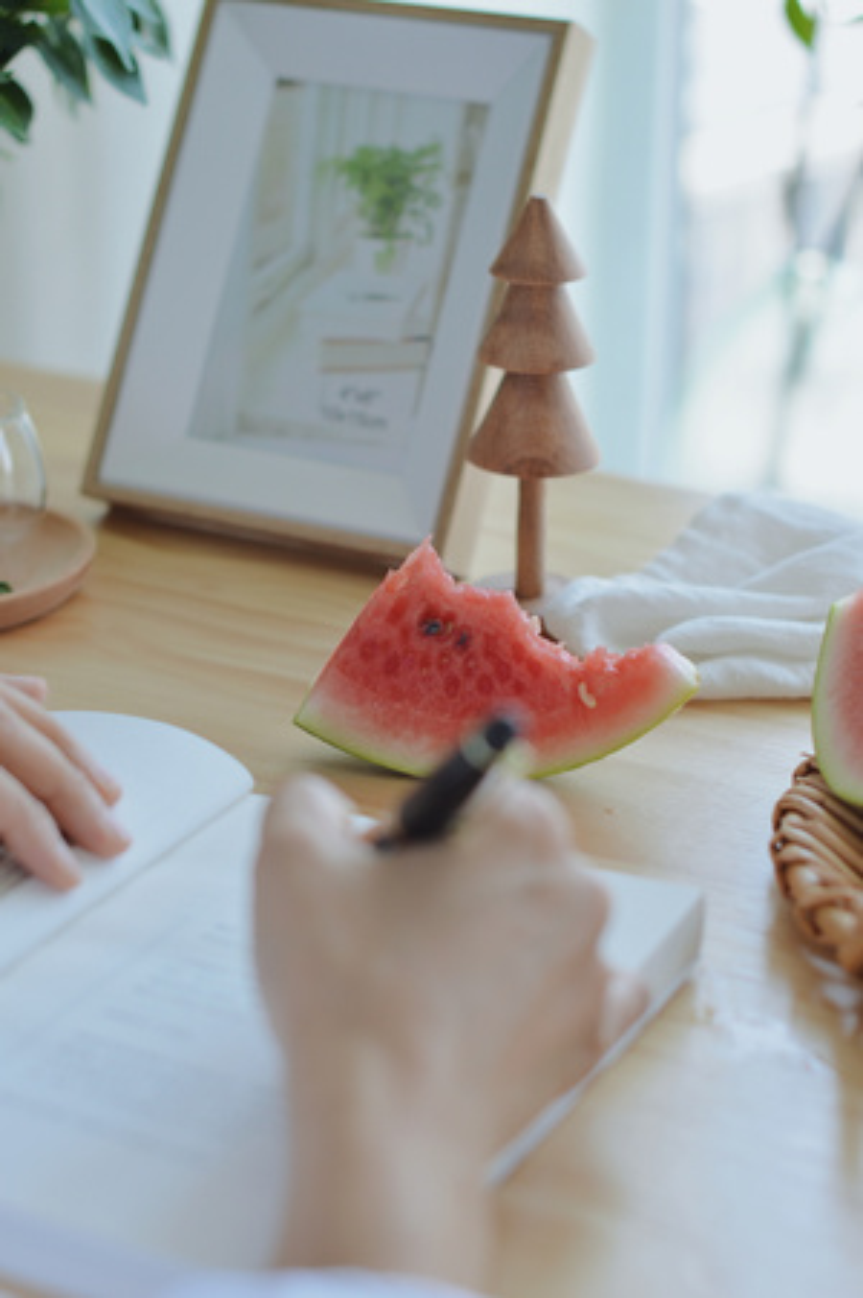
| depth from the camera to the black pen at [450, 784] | 74.3 centimetres. |
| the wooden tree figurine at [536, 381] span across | 4.9 centimetres. |
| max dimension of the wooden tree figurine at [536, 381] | 18.3 centimetres. |
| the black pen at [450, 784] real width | 1.3 centimetres. |
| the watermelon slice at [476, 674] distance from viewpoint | 103.4 centimetres. |
